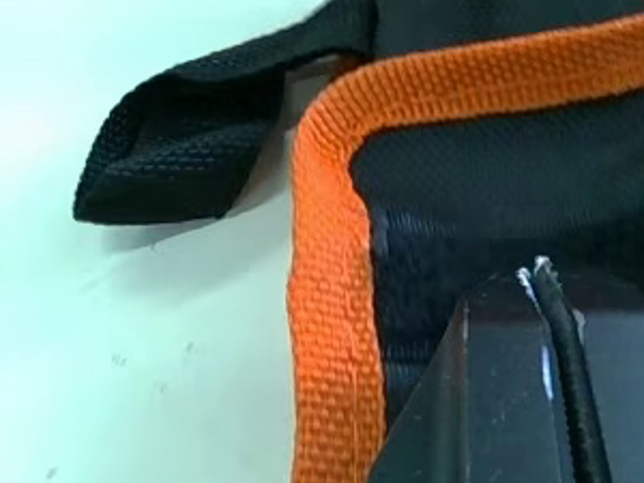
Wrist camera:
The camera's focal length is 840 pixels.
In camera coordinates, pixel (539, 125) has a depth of 11.3 cm.
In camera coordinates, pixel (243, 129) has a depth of 13.5 cm.
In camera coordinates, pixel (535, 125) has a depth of 11.3 cm.
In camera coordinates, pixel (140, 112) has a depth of 14.1 cm.
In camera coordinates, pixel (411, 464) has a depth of 6.5 cm.
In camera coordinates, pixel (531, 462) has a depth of 6.1 cm.
